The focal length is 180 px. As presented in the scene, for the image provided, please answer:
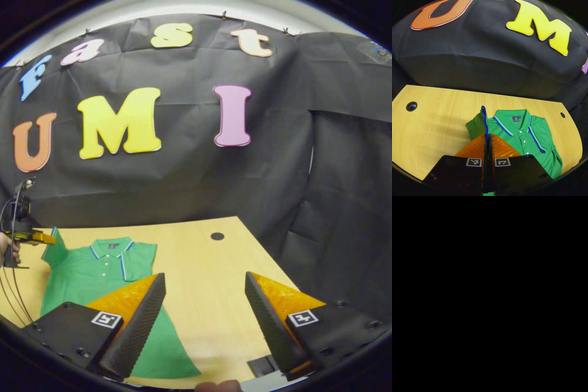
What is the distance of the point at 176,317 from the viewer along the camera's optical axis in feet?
1.039

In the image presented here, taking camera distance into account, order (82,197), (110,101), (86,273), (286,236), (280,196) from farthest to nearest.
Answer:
1. (286,236)
2. (280,196)
3. (82,197)
4. (110,101)
5. (86,273)

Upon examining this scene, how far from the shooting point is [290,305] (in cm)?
7.5

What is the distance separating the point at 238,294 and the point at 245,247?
23.3cm

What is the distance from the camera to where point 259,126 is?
2.180ft

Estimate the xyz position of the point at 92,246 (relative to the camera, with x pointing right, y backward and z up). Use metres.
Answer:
(-0.408, -0.574, -0.220)

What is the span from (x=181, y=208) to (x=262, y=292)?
26.96 inches

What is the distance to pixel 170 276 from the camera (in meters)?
0.465

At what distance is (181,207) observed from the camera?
77.2 centimetres

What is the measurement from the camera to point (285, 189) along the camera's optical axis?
787mm

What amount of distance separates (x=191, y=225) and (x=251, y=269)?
1.193ft

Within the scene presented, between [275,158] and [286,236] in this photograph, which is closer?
[275,158]

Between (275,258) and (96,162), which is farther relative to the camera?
(275,258)

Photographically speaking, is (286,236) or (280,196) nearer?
(280,196)

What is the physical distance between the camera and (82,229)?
2.346ft

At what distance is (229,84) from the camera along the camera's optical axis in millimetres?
588

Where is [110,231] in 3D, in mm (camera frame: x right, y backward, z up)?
(-391, -711, -177)

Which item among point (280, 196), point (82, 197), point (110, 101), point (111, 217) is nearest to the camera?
point (110, 101)

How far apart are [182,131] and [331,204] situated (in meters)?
0.773

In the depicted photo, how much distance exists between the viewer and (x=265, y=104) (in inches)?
24.66

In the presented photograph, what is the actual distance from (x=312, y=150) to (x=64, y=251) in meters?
1.222

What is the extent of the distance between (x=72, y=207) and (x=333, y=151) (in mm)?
1249

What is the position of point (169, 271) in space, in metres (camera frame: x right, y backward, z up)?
(-0.083, -0.485, -0.261)
